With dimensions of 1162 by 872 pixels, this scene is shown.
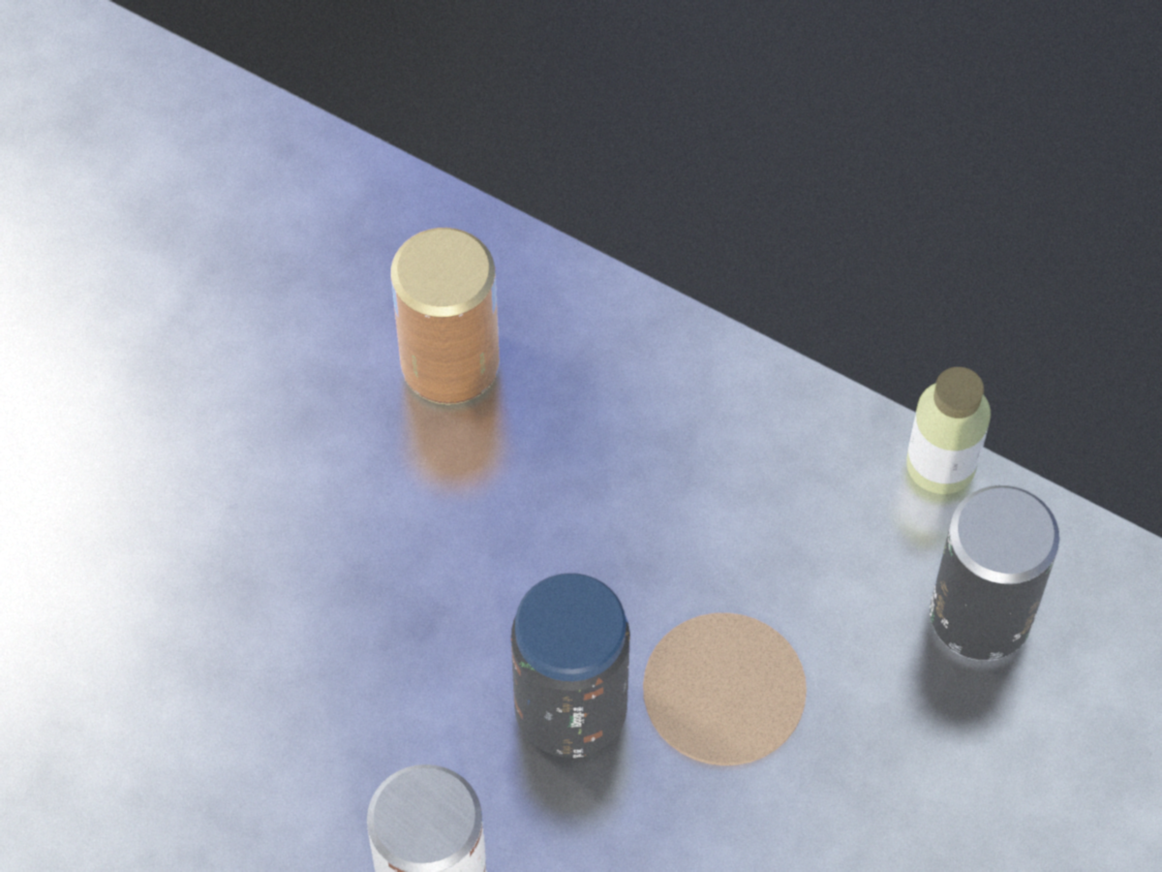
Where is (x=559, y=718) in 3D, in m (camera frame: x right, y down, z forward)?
(-0.013, 0.170, 1.728)

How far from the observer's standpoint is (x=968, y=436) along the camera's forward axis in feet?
5.946

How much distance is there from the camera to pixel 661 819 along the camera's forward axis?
1.767 m

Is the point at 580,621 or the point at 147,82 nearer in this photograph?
the point at 580,621

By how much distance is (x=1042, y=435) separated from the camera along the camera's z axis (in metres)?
2.797

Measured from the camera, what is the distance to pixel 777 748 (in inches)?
70.42

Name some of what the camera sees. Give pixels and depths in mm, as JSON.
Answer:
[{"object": "coaster", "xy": [724, 689], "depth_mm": 1804}, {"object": "bottle", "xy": [949, 432], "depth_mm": 1810}]

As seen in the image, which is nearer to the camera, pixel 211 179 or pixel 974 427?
pixel 974 427

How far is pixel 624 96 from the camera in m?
2.988

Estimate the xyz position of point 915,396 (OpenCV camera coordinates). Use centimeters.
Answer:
(32.9, -3.9, 281.7)

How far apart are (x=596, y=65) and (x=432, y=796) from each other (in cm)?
149.0

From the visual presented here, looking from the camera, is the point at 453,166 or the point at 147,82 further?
the point at 453,166

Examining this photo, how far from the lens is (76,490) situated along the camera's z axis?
1.876m

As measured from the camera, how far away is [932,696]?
1.807m

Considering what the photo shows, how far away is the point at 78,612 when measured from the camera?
1.834 metres

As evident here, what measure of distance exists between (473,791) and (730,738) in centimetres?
20.9

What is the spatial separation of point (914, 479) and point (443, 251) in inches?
13.50

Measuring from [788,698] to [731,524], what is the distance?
5.05 inches
